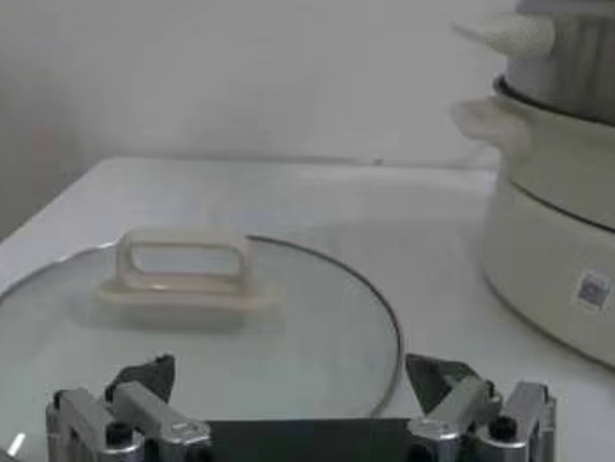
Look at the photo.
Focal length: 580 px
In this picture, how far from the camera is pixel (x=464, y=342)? approximately 39.9 centimetres
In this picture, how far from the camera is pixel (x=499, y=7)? approximately 67.8 centimetres
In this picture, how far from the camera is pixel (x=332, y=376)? approximately 35.4 centimetres
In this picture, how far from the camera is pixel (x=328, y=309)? approximately 42.1 centimetres
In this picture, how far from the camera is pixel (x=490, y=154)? approximately 74.4 centimetres
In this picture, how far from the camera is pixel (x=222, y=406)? approximately 32.4 centimetres
